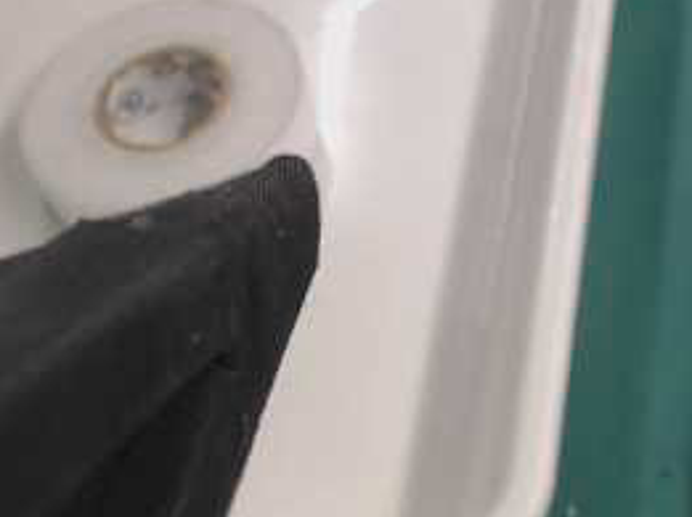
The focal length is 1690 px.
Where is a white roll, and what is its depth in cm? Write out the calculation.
Location: (173, 96)
Endpoints: (22, 144), (297, 55)
Apparent size = sqrt((297 - 22)^2 + (144 - 55)^2) = 289 px
Real size: about 7.7 cm
Distance = focal length * real size / apparent size = 1690 * 7.7 / 289 = 45.0 cm
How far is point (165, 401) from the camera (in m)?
0.127
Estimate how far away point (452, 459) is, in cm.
40.9
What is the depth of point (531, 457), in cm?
36.0
